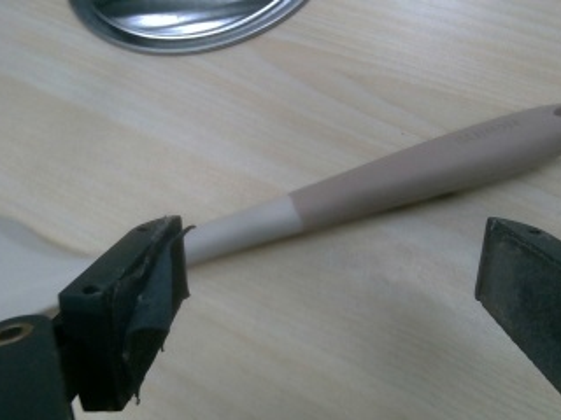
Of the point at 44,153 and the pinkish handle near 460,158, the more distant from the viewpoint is the point at 44,153.
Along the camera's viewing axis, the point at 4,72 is 19.6 centimetres out.
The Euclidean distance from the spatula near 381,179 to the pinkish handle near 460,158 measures 2.9 centimetres.
